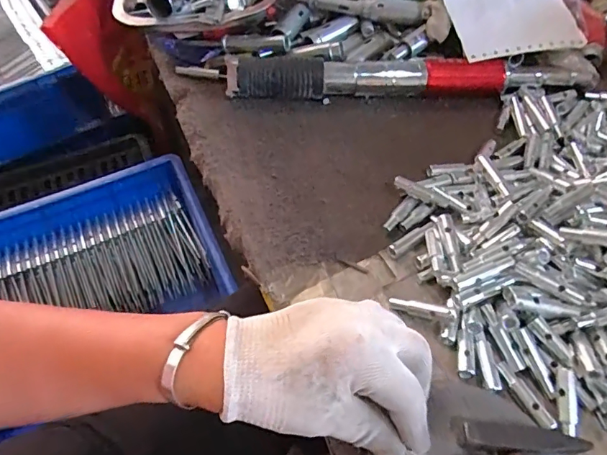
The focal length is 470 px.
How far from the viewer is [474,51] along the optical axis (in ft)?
1.690

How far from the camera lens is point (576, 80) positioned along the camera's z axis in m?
0.526

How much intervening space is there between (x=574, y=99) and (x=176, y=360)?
1.628 feet

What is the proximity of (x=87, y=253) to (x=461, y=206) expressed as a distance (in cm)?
52.7

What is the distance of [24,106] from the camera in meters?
0.819

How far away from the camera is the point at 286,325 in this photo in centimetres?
27.5

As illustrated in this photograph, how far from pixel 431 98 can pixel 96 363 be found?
419 millimetres

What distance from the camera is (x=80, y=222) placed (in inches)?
26.79

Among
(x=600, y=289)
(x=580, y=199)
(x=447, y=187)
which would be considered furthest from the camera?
(x=447, y=187)

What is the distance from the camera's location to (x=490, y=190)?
1.412 feet

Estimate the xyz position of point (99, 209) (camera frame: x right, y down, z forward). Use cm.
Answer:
(-29.7, -2.6, 68.1)

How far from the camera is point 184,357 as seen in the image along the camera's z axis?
26.5cm

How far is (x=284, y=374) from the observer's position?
10.09 inches

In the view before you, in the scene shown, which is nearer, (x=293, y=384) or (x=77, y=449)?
(x=293, y=384)

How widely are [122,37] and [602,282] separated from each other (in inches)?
21.88

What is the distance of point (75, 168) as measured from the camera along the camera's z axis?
3.042 ft

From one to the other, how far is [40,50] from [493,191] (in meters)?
0.912

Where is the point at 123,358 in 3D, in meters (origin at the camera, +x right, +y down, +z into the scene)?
(-0.103, 0.075, 0.268)

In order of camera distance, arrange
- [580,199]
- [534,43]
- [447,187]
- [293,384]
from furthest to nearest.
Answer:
[534,43]
[447,187]
[580,199]
[293,384]

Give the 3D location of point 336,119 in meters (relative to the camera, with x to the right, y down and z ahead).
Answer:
(0.038, -0.122, 0.527)

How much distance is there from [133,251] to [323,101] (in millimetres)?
373

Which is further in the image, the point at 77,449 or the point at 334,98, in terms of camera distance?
the point at 334,98
